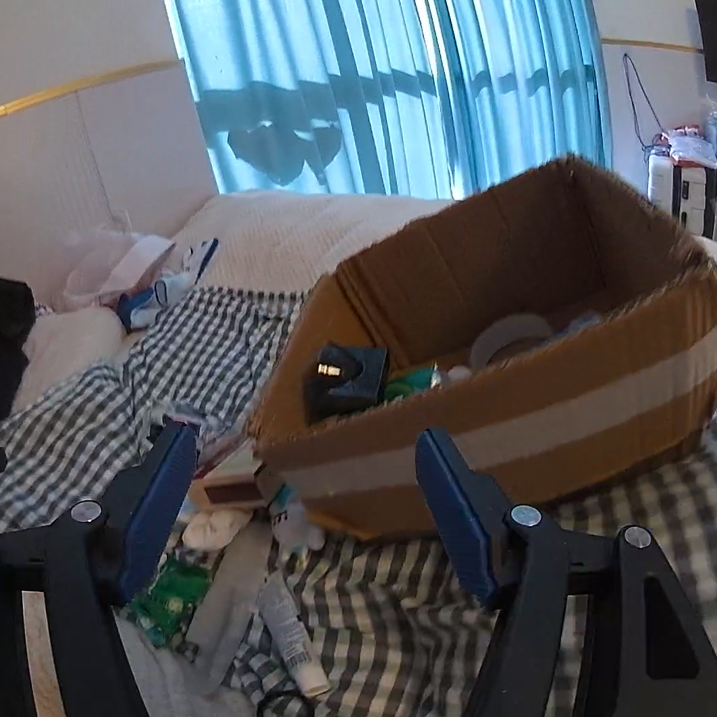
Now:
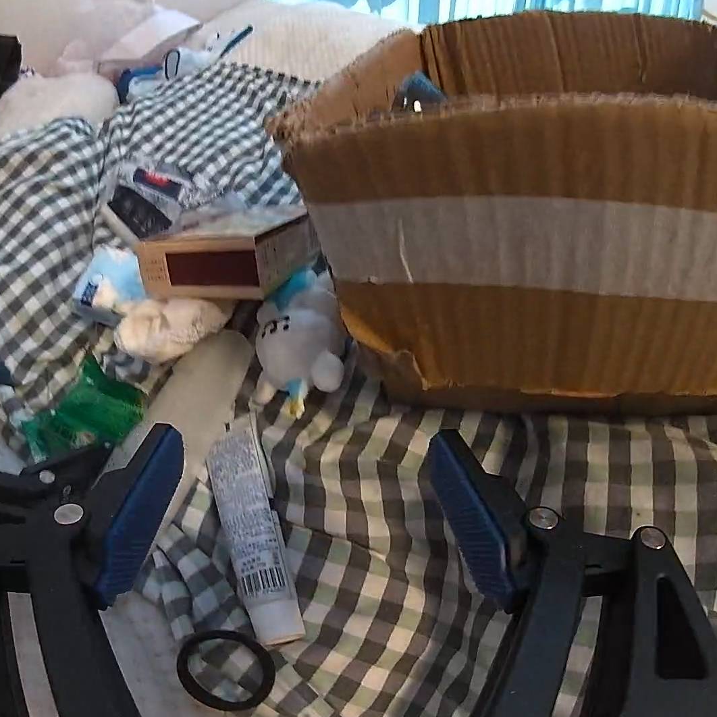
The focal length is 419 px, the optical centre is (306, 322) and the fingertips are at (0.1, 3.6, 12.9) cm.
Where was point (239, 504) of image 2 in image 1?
[279, 622]
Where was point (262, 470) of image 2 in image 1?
[290, 601]
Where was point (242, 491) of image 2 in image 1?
[280, 614]
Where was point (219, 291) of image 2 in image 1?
[241, 504]
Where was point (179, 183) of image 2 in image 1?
[197, 423]
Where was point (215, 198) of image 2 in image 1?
[224, 432]
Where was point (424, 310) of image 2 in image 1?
[363, 504]
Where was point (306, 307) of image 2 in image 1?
[295, 502]
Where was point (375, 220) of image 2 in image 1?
[320, 473]
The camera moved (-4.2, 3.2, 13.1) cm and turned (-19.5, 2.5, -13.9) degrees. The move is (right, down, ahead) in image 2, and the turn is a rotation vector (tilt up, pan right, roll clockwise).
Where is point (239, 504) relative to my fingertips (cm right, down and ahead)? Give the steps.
Match in image 1: (279, 622)
Lens distortion: too large to triangulate
Estimated depth ≈ 17.2 cm
Right of the camera ≈ -3.0 cm
Down from the camera ≈ 8.1 cm
From the fingertips = (right, down, depth) - fingertips = (-3.0, 8.1, 17.2) - (0.1, 3.6, 12.9) = (-3.1, 4.5, 4.3) cm
Is that point where the fingertips would close? no
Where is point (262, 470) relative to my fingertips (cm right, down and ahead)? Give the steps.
Match in image 1: (290, 601)
Lens distortion: too large to triangulate
Estimated depth ≈ 18.4 cm
Right of the camera ≈ -2.0 cm
Down from the camera ≈ 6.8 cm
From the fingertips = (right, down, depth) - fingertips = (-2.0, 6.8, 18.4) - (0.1, 3.6, 12.9) = (-2.1, 3.2, 5.5) cm
Is that point where the fingertips would close? no
